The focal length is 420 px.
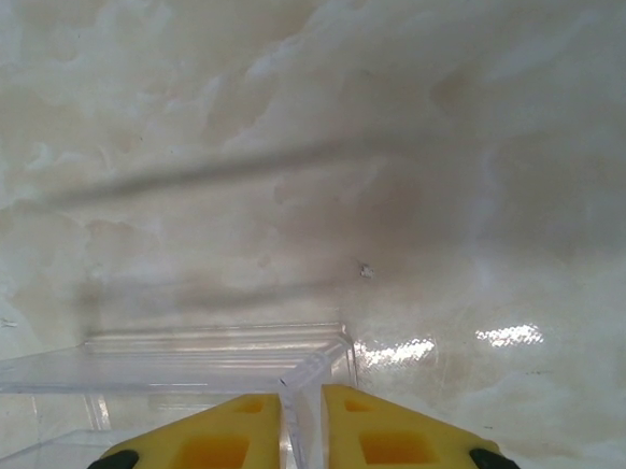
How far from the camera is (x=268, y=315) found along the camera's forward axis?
0.144 m

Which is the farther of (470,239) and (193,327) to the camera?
(193,327)

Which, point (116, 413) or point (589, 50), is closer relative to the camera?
point (589, 50)

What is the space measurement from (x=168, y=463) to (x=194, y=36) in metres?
0.118

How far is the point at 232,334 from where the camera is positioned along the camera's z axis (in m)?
0.148

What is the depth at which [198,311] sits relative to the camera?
149 mm

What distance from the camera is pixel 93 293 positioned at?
0.156 metres

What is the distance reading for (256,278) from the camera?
0.142m

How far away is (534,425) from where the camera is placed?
13.5 cm

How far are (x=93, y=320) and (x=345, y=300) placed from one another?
0.322 feet

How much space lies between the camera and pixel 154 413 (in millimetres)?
165

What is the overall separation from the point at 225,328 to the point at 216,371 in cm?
1.6

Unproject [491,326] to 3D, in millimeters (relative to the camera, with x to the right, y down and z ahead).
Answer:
(55, 28, 131)

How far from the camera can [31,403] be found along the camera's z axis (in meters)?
0.177

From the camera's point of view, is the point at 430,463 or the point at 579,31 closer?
the point at 430,463

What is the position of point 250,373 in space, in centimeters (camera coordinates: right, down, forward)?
(-2.2, 4.9, 14.6)

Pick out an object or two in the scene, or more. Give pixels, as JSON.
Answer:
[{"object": "clear plastic slotted tray", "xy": [174, 369]}]

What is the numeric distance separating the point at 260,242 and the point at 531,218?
0.082 m
